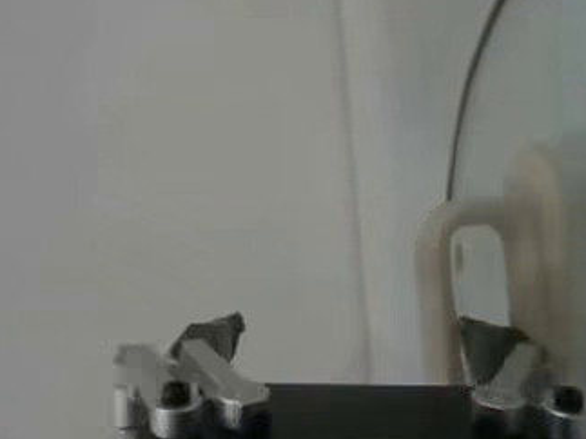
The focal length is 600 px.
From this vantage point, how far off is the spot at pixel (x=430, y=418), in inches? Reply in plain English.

In this image, the depth of the spot at pixel (x=430, y=418) is roughly 6.3 inches.

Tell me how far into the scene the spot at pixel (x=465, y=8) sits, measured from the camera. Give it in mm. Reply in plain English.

The z-distance from the camera to the spot at pixel (x=465, y=8) is 299 millimeters.

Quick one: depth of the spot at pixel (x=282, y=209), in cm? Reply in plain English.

The depth of the spot at pixel (x=282, y=209) is 58.1 centimeters.

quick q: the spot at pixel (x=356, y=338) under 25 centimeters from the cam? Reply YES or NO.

NO

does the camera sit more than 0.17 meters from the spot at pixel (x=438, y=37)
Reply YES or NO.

YES

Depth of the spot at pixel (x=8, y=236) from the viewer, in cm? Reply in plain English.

The estimated depth of the spot at pixel (x=8, y=236) from the camera is 56.2 centimeters.

